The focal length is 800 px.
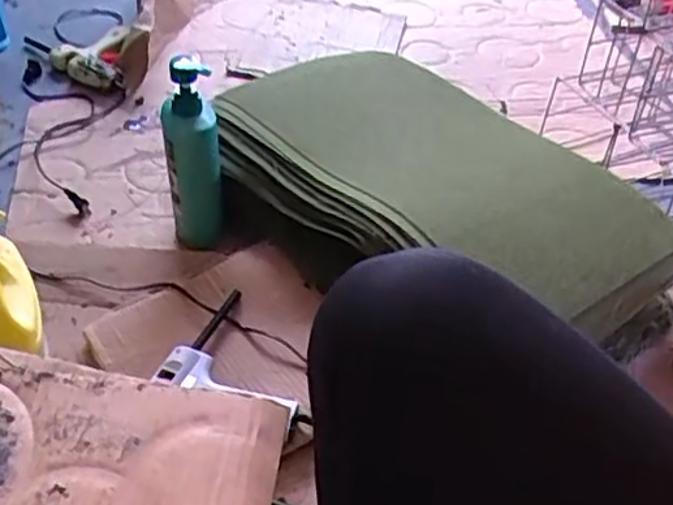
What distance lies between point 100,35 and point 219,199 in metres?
0.559

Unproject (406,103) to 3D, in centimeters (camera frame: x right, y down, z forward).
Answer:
(9.5, -20.1, 107.1)

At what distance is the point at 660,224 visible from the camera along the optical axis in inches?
38.07

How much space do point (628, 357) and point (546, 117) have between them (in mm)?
492

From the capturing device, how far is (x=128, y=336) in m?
0.924

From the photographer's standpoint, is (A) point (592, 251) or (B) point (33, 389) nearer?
(B) point (33, 389)

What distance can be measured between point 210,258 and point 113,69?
0.463 metres

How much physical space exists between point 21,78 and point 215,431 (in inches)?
41.19

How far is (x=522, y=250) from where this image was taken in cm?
89.3

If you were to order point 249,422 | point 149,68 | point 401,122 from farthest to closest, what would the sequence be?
point 149,68, point 401,122, point 249,422

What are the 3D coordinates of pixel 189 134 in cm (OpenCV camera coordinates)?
(-17.3, -13.9, 93.5)

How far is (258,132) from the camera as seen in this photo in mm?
1023

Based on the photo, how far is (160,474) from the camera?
434 millimetres

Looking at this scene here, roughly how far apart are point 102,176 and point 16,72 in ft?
1.054

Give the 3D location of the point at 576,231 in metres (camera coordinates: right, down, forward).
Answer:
(0.277, -0.025, 0.923)

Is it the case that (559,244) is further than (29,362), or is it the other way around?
(559,244)

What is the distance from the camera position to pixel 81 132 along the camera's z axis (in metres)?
1.225

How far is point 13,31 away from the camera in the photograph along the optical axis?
140.4cm

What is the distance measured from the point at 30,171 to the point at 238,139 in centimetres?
33.0

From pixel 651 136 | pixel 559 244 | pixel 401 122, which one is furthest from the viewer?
pixel 651 136

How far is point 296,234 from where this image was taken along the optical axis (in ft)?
3.190

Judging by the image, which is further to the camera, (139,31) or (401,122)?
(139,31)

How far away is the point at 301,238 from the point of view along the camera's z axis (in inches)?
38.08
